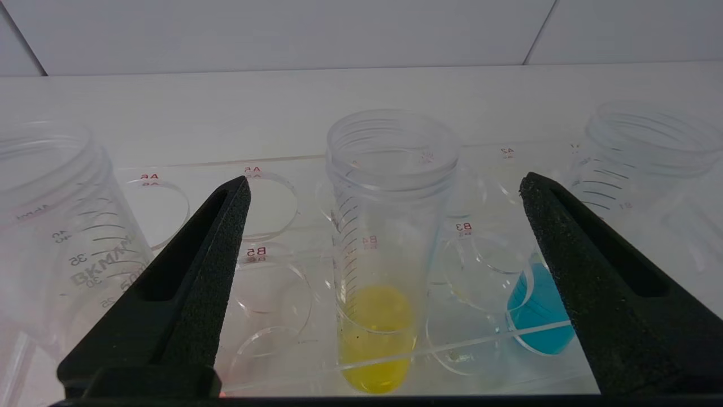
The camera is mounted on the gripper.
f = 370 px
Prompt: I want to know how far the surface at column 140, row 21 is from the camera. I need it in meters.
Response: 0.325

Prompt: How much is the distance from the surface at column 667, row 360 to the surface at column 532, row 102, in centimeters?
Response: 35.5

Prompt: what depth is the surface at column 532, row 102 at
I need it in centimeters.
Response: 37.0

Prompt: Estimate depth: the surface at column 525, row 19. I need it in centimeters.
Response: 37.5

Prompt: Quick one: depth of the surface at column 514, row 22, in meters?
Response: 0.377

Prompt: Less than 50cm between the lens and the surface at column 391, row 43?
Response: Yes

